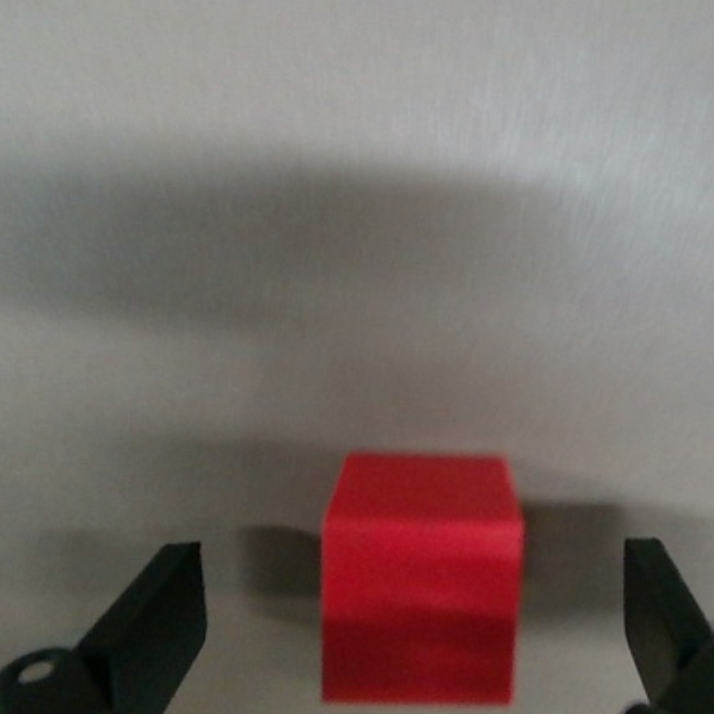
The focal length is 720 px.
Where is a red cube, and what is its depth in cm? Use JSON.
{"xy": [422, 541], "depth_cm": 12.4}
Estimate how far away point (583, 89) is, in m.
0.14
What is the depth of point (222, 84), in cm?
14.2
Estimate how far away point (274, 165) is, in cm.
14.4
